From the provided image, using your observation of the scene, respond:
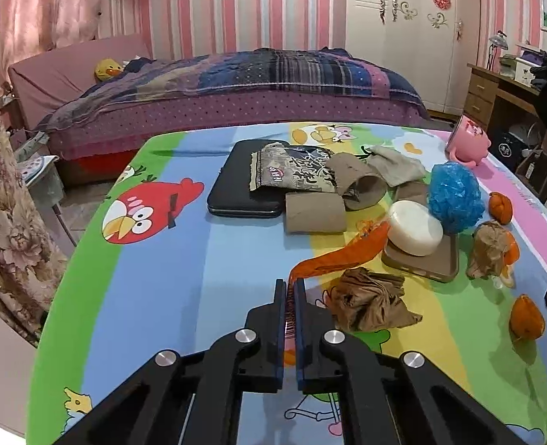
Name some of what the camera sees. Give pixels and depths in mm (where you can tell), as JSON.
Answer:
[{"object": "snack bag", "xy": [295, 168], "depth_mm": 269}, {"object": "blue mesh sponge", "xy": [457, 199]}, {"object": "tan dish", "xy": [440, 267], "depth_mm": 186}, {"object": "pink cup", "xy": [469, 141], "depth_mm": 315}, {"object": "crumpled brown paper", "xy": [368, 306], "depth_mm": 146}, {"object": "black case", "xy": [231, 186], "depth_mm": 273}]

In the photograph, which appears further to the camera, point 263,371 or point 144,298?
point 144,298

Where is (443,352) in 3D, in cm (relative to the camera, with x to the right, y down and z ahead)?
(12.1, 9.5, 13.7)

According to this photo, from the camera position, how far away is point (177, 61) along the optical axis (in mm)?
2153

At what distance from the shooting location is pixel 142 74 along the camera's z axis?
151.1 cm

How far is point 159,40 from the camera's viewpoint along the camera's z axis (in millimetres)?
2230

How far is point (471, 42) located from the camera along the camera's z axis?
5.107 feet

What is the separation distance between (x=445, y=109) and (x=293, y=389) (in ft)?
9.963

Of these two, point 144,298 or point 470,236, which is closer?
point 144,298

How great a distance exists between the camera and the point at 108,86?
126.9 centimetres

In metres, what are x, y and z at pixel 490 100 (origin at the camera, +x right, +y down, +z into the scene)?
(1.679, -0.967, 1.275)

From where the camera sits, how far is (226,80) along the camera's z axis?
0.963 metres

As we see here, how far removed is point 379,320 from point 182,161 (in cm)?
33.4

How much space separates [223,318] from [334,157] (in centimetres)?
20.1

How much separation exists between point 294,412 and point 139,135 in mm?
1264

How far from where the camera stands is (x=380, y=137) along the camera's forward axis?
391 millimetres

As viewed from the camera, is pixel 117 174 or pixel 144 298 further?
pixel 117 174

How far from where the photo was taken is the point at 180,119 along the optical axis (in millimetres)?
1029
